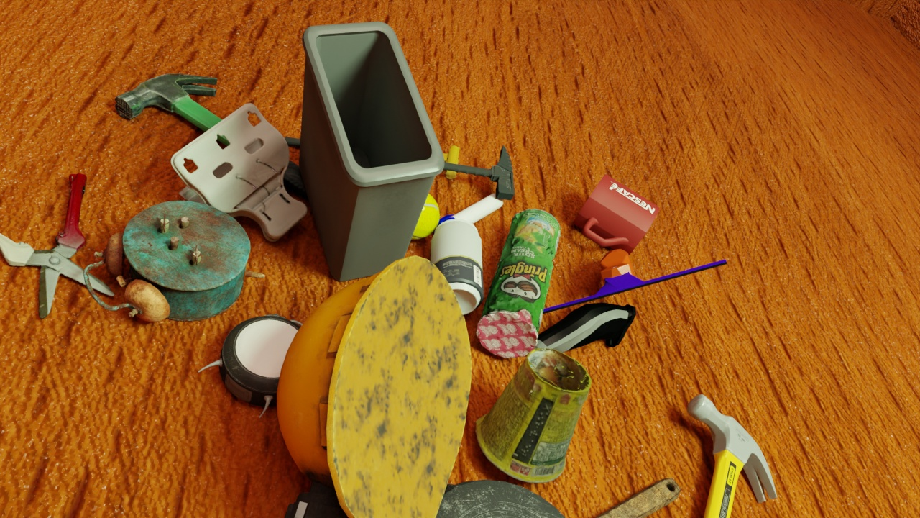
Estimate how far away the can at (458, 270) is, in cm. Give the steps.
Opposite edges: (459, 220), (463, 314)
Real size parallel to the image plane ≈ 11.6 cm
Apparent size = √((463 − 459)² + (314 − 220)²) = 94 px
Focal length ≈ 660 px
Depth = focal length × real size ÷ apparent size = 660 × 11.6 ÷ 94 = 81.4 cm
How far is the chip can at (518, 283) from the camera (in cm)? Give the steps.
Opposite edges: (535, 209), (502, 357)
Real size parallel to the image plane ≈ 19.0 cm
Apparent size = √((535 − 502)² + (357 − 209)²) = 152 px
Depth = focal length × real size ÷ apparent size = 660 × 19.0 ÷ 152 = 82.5 cm
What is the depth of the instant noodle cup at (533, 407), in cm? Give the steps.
Opposite edges: (553, 349), (511, 477)
Real size parallel to the image plane ≈ 13.5 cm
Apparent size = √((553 − 511)² + (477 − 349)²) = 135 px
Depth = focal length × real size ÷ apparent size = 660 × 13.5 ÷ 135 = 66.0 cm
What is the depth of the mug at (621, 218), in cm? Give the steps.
Opposite edges: (586, 199), (644, 235)
Real size parallel to the image plane ≈ 10.1 cm
Apparent size = √((644 − 586)² + (235 − 199)²) = 68 px
Depth = focal length × real size ÷ apparent size = 660 × 10.1 ÷ 68 = 98.0 cm
